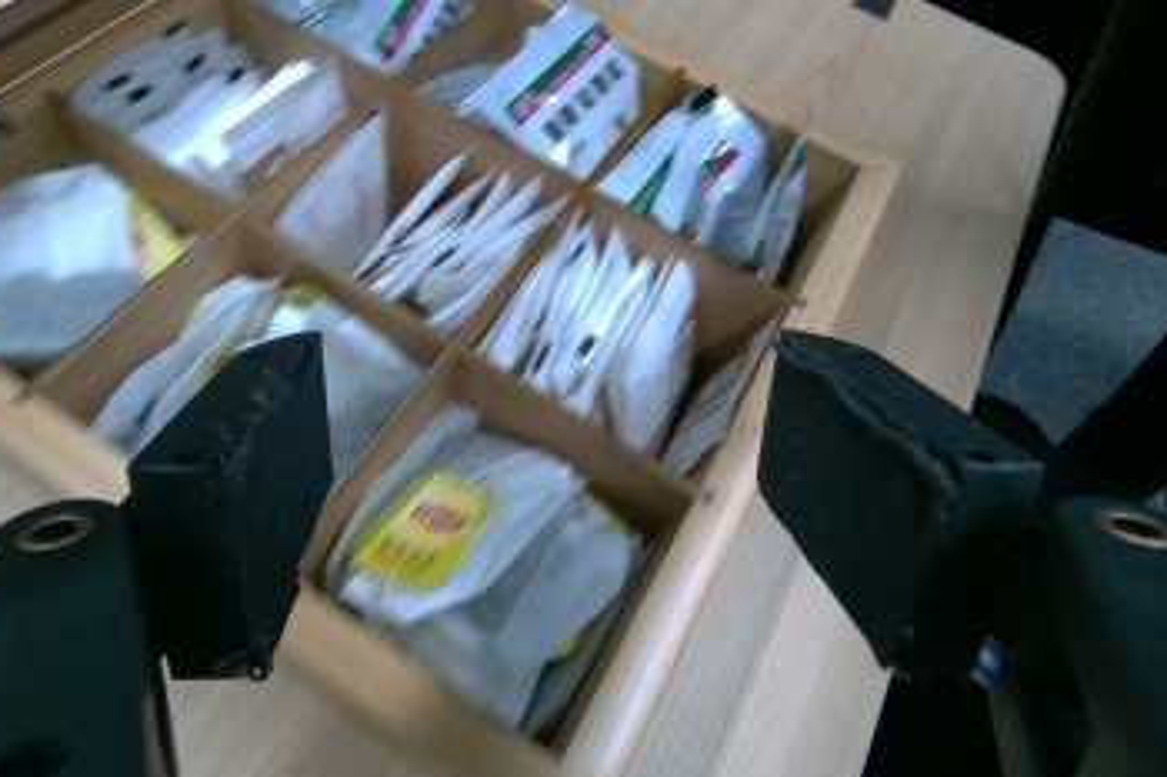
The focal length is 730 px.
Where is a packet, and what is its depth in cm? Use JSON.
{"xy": [561, 98], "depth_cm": 23.4}
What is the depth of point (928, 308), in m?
0.310
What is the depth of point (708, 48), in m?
0.378
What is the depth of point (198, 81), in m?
0.231
